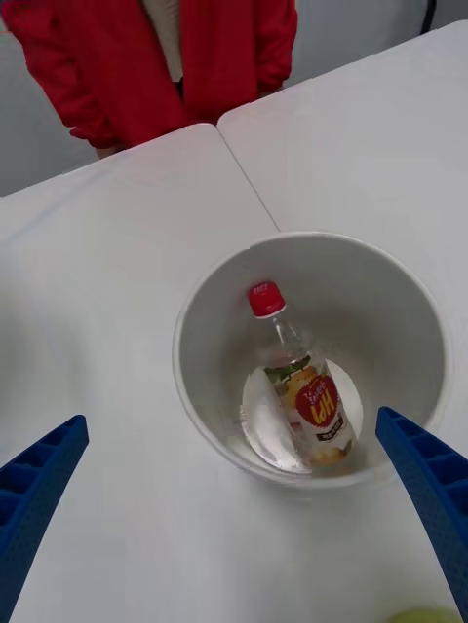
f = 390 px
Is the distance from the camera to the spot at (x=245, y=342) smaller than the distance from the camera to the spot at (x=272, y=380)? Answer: No
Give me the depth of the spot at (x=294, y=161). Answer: Measured from the camera, the spot at (x=294, y=161) is 68.6 centimeters away.
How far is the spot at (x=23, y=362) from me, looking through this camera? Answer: The camera's distance to the spot at (x=23, y=362) comes out to 57.0 centimeters.
